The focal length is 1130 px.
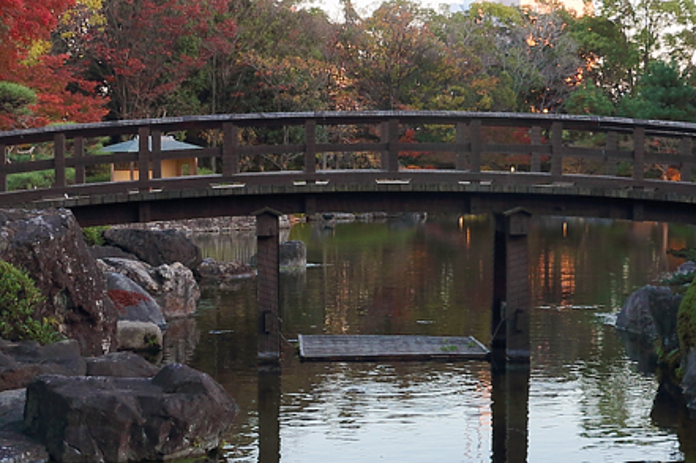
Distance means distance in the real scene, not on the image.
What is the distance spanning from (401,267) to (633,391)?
16073 mm

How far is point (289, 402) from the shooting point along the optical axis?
16.6 m

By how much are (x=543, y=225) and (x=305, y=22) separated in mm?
14080

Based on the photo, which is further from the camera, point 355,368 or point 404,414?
point 355,368

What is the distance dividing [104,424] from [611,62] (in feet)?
167

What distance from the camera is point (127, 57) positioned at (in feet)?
147

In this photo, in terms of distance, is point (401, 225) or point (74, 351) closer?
point (74, 351)

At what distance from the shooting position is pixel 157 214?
755 inches

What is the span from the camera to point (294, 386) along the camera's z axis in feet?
58.1

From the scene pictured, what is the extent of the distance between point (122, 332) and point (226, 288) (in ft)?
26.9

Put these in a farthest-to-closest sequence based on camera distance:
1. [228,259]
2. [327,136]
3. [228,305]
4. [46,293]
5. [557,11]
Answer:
[557,11]
[327,136]
[228,259]
[228,305]
[46,293]

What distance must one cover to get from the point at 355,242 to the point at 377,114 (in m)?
22.8

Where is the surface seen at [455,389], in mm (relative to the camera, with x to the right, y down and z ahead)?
(1656, 2434, 17469)

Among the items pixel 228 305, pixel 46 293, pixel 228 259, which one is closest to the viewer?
pixel 46 293

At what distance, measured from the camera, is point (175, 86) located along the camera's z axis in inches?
1794

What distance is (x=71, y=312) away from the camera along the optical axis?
58.2ft

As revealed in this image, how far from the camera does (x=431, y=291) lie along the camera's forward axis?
2781 cm

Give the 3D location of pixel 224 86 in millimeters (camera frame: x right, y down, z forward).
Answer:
(-5270, -6219, 48702)

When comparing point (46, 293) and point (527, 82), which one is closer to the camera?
point (46, 293)

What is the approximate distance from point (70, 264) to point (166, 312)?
24.0 ft

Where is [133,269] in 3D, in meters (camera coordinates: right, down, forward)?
(-4.79, 0.85, 25.42)

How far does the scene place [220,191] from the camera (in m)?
18.7

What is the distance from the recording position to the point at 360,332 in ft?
72.0
